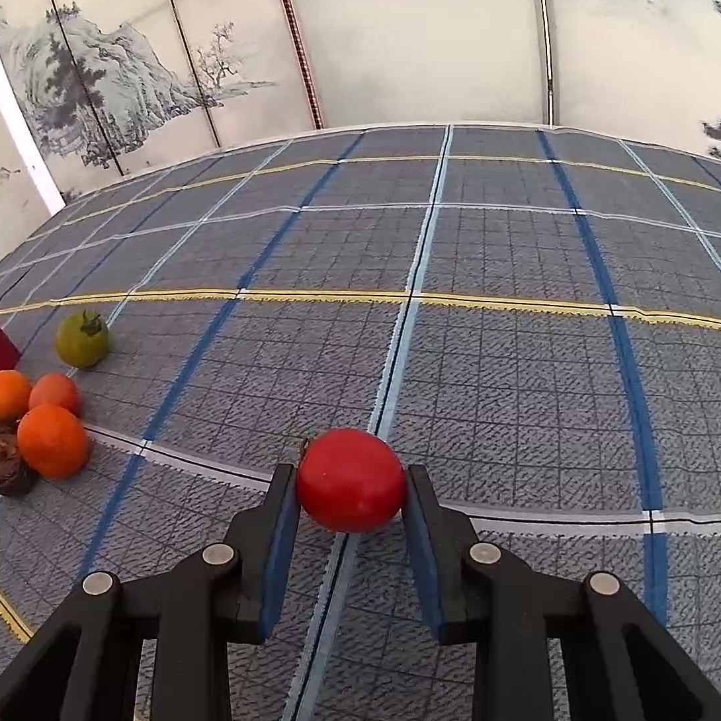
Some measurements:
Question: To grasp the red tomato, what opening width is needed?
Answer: about 3.0 cm

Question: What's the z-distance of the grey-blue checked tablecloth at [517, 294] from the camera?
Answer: about 19.1 cm

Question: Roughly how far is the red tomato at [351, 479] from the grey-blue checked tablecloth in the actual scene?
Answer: about 13.9 cm

